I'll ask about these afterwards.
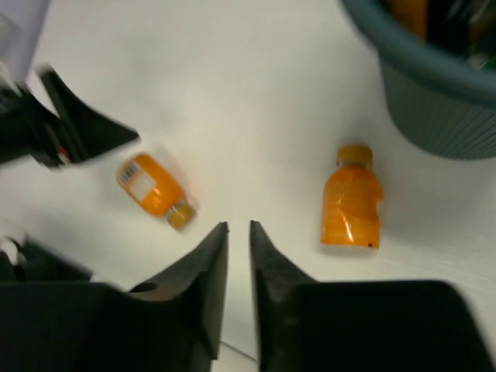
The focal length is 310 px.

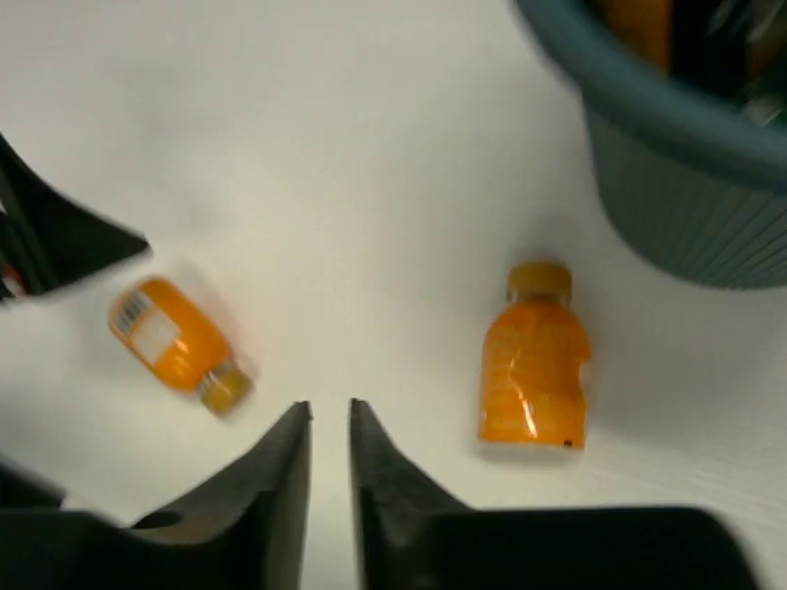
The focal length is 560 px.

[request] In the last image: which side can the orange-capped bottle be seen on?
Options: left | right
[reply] left
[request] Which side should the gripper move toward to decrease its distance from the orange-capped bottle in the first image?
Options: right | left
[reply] left
